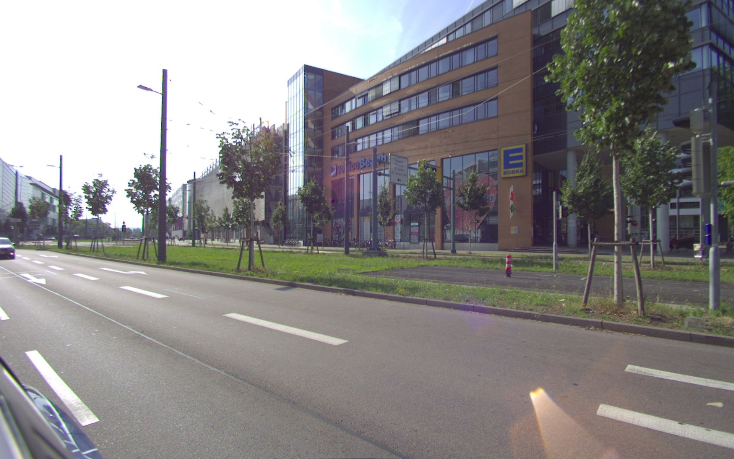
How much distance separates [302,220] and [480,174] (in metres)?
31.8

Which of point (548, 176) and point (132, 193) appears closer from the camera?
point (132, 193)

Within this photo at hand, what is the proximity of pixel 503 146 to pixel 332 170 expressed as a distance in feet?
95.8

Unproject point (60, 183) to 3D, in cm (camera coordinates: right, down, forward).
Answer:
(-3146, -457, 3983)

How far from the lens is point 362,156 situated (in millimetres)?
54822

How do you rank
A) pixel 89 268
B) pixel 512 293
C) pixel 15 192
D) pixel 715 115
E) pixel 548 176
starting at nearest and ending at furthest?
pixel 715 115
pixel 512 293
pixel 89 268
pixel 548 176
pixel 15 192

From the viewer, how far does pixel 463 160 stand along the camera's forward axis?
153ft

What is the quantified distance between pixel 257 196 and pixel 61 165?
3814 cm

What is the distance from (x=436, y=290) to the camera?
9.40 m

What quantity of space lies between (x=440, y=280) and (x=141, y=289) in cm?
926

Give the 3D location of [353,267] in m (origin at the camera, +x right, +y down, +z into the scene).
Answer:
(-0.38, 1.94, 19.63)

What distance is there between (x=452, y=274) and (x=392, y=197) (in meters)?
34.7

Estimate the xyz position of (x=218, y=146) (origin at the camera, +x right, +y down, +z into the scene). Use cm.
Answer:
(-540, -301, 1444)

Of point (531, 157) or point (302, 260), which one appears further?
point (531, 157)

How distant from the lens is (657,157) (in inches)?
664

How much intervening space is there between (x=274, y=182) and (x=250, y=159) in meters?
1.20

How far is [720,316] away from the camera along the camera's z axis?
21.0 feet

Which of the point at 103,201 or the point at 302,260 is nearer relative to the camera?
the point at 302,260

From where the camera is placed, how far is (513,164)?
1493 inches

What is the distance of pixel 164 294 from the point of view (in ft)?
31.9

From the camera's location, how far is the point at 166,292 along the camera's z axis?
9.74 meters

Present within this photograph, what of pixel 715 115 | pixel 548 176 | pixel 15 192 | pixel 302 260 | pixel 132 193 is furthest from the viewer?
pixel 15 192

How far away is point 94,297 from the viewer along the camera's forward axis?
30.4 ft
